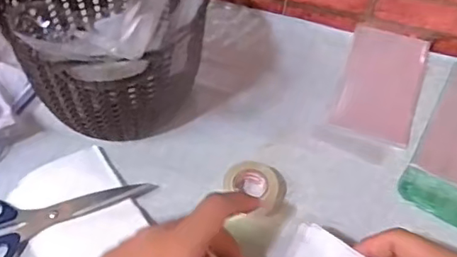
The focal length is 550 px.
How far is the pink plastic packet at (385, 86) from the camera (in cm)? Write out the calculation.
Edge pixels: (391, 31), (365, 138)
Real size ≈ 10.1 cm
Size in pixels = √((391 − 365)² + (138 − 31)²) = 110 px
Distance = focal length × real size ÷ size in pixels = 550 × 10.1 ÷ 110 = 50.5 cm
